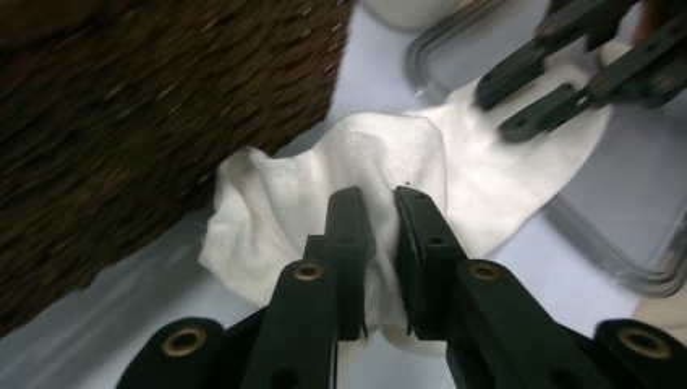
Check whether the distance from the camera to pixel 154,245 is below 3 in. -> No.
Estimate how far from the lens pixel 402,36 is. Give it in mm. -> Approximately 226 mm.
